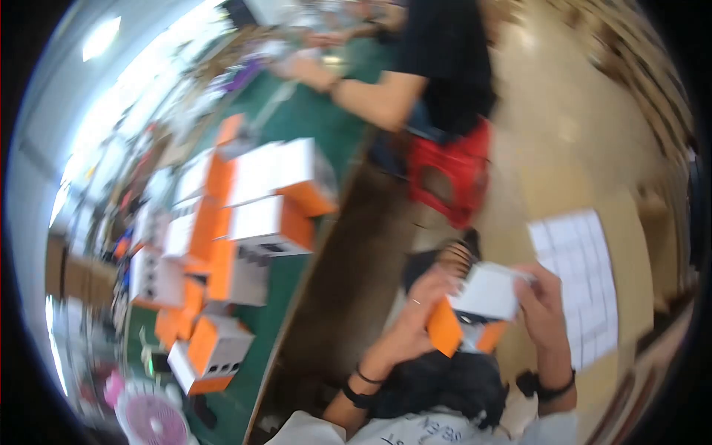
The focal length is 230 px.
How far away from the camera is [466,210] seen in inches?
39.44

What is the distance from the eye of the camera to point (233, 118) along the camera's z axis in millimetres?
539

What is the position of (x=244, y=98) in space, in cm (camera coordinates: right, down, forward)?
(-56.1, -56.3, 90.5)

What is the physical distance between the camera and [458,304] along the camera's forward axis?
23.9 centimetres

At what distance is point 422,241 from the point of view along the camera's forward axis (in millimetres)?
1095

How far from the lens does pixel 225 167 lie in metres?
0.414

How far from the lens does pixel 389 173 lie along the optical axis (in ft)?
3.989

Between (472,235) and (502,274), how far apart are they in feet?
2.897

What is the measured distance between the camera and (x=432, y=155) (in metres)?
0.830

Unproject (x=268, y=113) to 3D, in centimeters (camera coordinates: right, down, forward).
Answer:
(-30.0, -33.3, 65.8)

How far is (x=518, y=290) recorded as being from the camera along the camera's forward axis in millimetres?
217

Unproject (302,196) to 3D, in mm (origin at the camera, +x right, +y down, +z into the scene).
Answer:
(-93, -30, 368)

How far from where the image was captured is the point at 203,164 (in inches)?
15.23

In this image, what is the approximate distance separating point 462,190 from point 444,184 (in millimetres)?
87
